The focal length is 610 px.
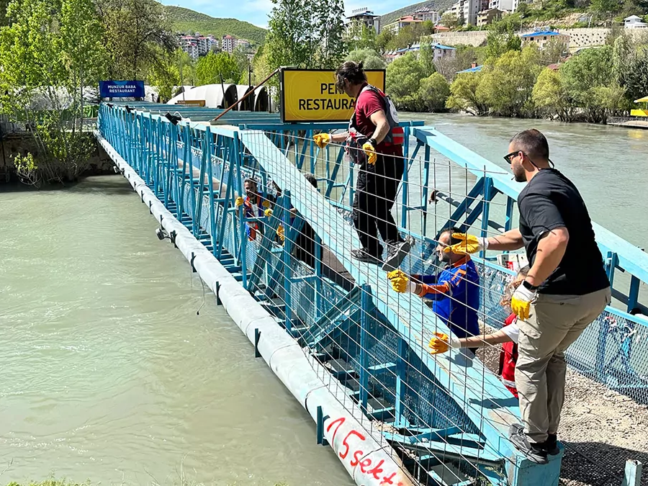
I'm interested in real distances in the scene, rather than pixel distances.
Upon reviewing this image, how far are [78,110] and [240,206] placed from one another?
56.8 feet

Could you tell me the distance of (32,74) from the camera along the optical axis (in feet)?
63.4

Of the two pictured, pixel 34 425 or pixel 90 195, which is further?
pixel 90 195

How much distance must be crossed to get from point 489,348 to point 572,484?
181 centimetres

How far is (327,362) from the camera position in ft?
17.1

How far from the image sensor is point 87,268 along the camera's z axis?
38.4ft

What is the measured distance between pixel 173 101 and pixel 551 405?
2940 cm

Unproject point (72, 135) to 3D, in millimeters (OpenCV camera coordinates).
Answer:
(-8917, -3827, 21525)

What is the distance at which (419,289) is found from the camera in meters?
3.60

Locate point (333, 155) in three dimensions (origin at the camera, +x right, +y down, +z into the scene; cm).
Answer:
(39, -358, 2490)

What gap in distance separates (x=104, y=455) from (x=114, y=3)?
3557 cm

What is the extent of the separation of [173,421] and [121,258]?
6985 millimetres

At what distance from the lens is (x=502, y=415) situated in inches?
123

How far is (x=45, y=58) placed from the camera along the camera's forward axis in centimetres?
1940

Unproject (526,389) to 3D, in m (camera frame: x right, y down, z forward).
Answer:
(0.97, 0.70, 2.93)

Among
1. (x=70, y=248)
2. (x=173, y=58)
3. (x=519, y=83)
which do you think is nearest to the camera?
(x=70, y=248)

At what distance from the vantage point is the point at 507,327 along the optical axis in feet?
11.4

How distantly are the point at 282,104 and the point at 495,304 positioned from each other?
3294 mm

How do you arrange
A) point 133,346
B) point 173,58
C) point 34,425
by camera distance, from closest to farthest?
point 34,425 < point 133,346 < point 173,58

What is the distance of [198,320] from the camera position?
28.7ft

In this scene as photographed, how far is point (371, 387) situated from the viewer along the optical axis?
4.85 metres

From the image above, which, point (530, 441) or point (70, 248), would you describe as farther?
point (70, 248)

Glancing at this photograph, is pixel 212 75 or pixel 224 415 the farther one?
pixel 212 75
